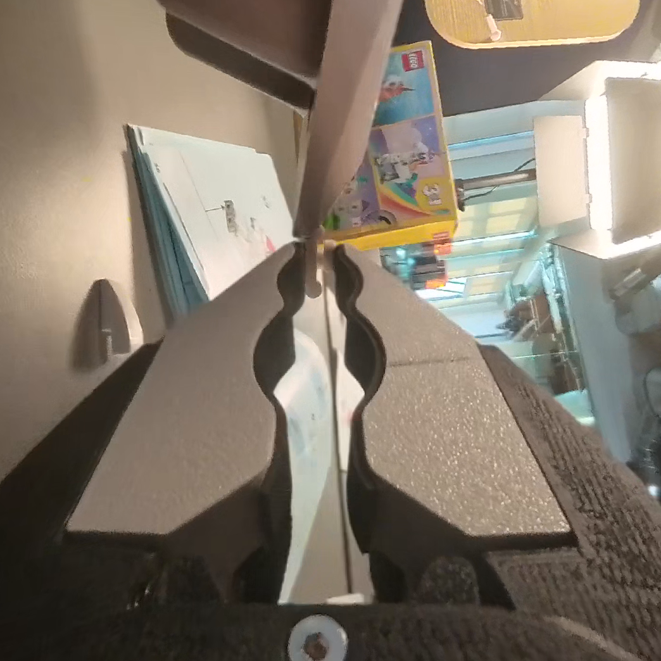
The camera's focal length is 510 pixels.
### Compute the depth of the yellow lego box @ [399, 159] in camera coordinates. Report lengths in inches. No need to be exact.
18 inches

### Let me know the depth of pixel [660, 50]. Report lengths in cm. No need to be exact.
331 centimetres

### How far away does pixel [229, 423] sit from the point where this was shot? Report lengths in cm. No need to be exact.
8 centimetres

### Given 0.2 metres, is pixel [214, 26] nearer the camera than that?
yes

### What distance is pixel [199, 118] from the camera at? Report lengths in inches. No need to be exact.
10 inches

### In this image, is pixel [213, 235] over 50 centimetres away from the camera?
no

